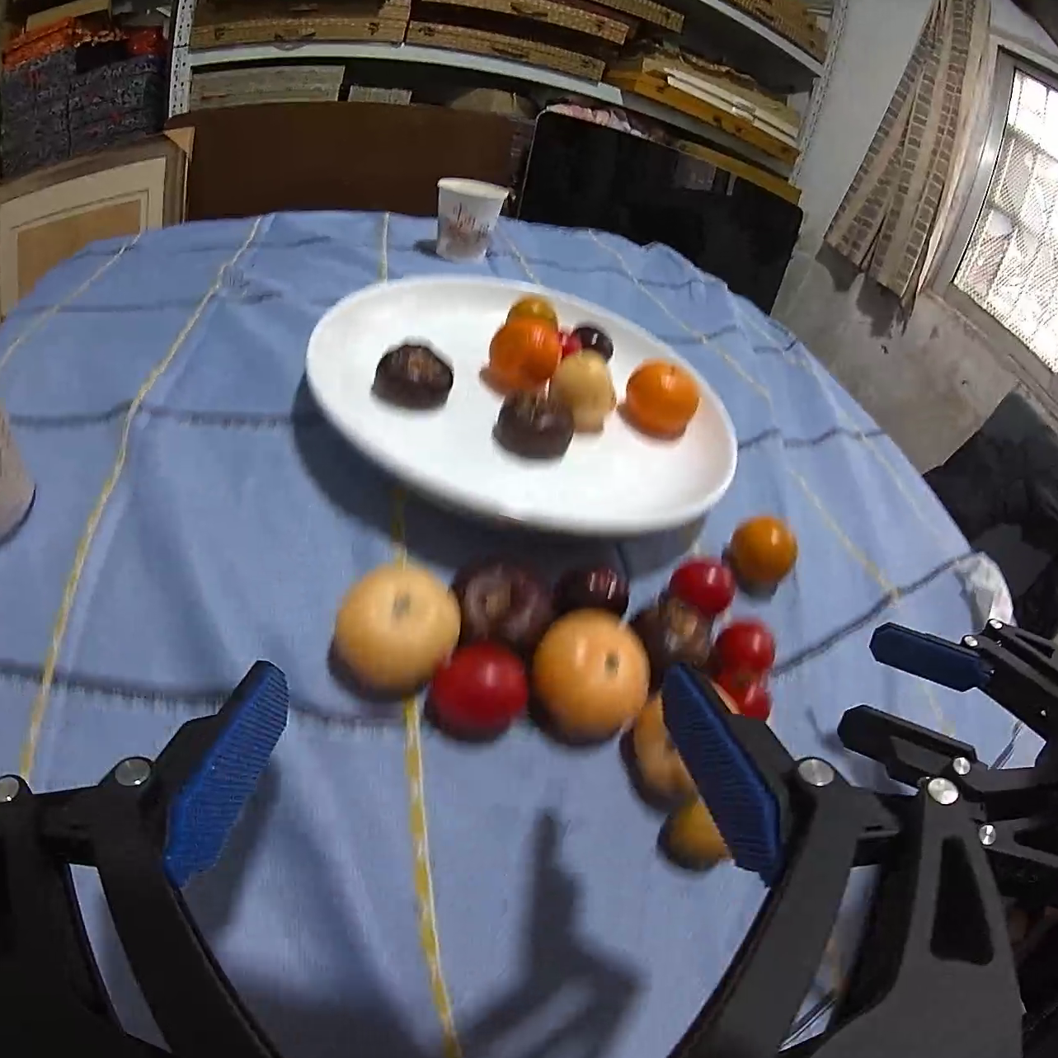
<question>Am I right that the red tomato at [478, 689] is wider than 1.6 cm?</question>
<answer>Yes</answer>
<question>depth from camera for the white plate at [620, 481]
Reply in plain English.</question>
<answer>That's 26.7 cm.</answer>
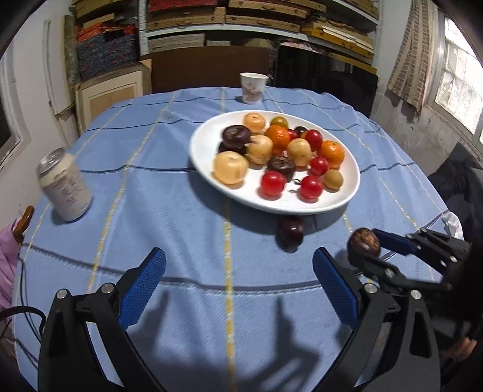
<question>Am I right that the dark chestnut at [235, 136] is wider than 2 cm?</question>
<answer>Yes</answer>
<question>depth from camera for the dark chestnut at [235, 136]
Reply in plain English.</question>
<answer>That's 23.6 cm.</answer>
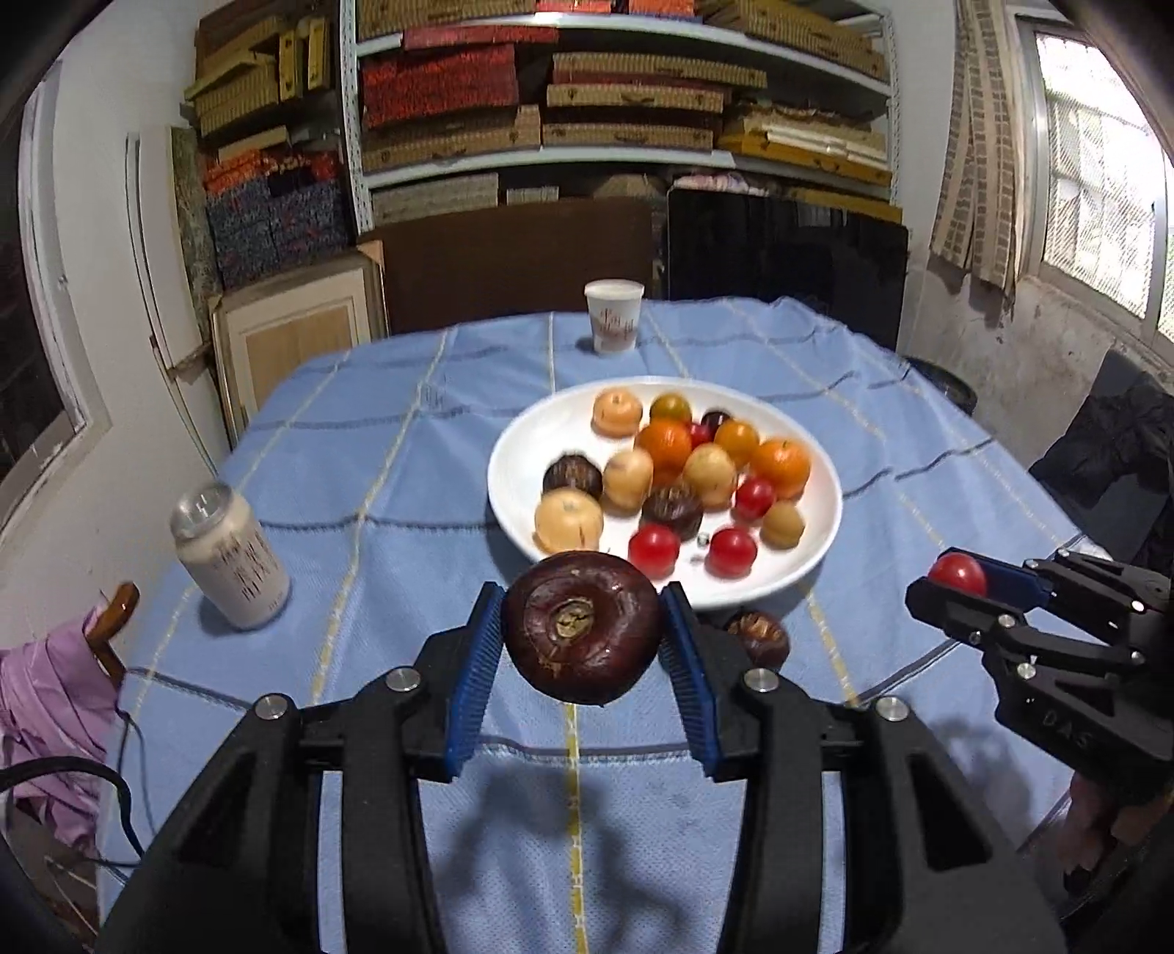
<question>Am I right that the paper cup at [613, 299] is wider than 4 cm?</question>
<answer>Yes</answer>
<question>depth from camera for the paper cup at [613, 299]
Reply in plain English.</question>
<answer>That's 50.0 cm.</answer>
